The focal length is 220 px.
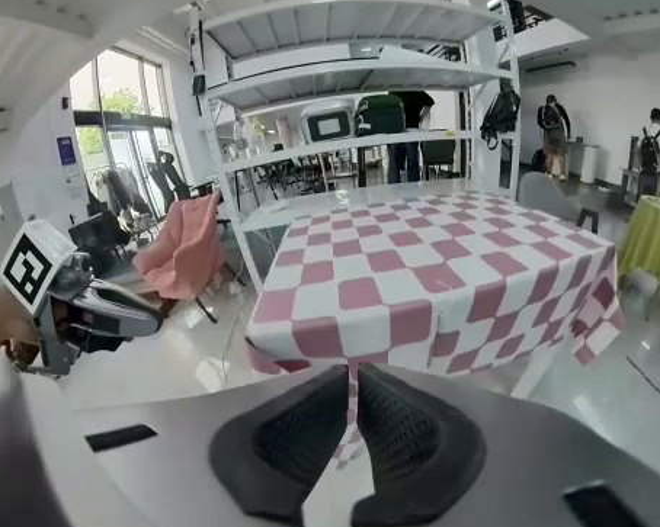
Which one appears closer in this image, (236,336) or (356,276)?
(356,276)

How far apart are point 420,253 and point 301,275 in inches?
9.75

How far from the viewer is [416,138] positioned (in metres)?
1.113

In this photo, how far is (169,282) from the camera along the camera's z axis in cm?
144.7

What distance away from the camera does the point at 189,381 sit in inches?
47.66

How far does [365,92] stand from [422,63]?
63.1 centimetres

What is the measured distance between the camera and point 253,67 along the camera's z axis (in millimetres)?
4761

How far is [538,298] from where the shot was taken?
1.029 ft

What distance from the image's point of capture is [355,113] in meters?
1.186

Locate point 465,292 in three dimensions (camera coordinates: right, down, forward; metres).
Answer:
(0.207, 0.047, 0.297)

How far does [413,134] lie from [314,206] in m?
0.779

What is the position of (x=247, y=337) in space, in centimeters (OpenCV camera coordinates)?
(-12.4, 11.0, 31.6)

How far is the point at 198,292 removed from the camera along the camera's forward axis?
1.543 meters

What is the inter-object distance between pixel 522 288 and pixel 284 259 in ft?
1.633

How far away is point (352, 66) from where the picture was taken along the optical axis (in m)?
0.911

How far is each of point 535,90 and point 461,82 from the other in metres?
4.534

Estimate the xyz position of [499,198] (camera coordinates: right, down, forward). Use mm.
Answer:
(631, -245, 660)

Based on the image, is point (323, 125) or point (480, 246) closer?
point (480, 246)

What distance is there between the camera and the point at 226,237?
3.053 m

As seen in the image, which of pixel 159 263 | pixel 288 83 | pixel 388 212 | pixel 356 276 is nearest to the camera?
pixel 356 276

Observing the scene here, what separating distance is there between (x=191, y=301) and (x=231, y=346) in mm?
902

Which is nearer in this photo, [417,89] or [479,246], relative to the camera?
[479,246]

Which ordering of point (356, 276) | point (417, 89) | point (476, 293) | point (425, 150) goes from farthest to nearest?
point (425, 150) > point (417, 89) > point (356, 276) > point (476, 293)
